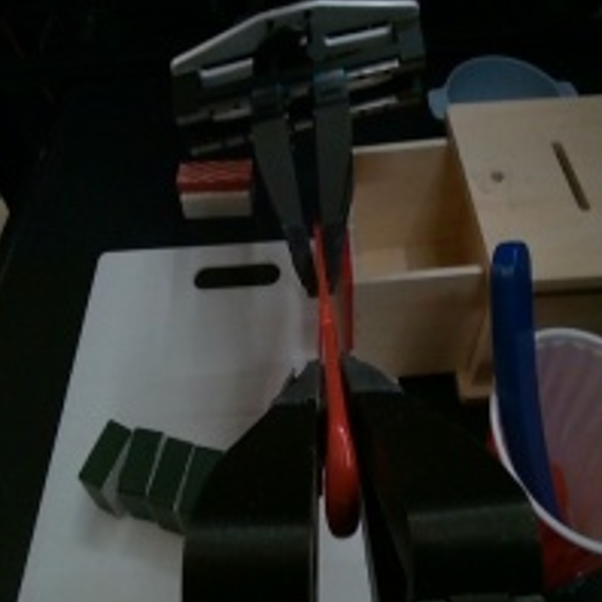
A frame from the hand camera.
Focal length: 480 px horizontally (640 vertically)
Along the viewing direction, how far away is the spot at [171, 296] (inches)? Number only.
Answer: 15.6
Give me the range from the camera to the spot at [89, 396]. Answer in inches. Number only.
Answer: 13.9
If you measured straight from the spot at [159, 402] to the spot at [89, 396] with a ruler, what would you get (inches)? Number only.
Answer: 2.1
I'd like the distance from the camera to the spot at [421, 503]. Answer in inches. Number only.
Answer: 2.9
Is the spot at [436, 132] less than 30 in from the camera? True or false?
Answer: true
